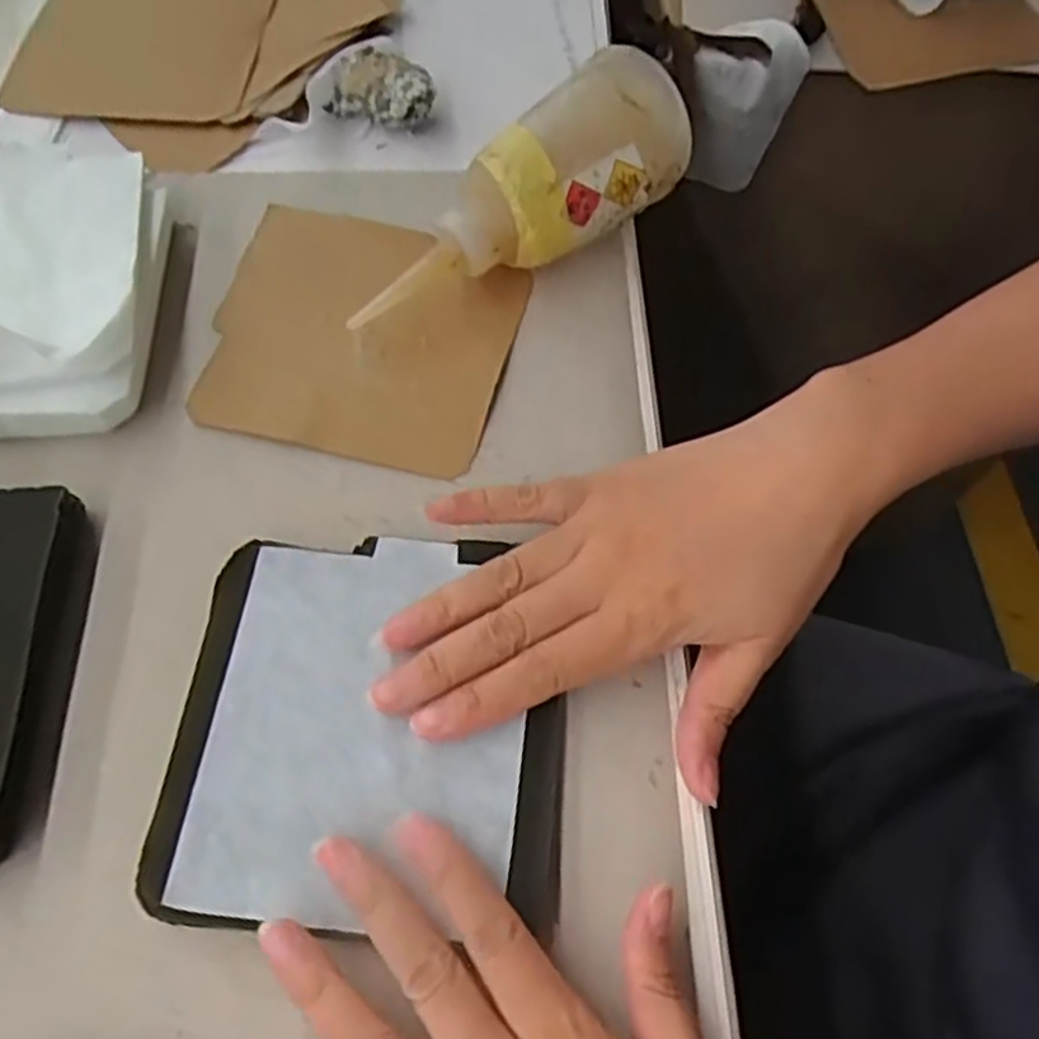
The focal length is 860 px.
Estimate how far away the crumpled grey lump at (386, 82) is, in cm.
43.8
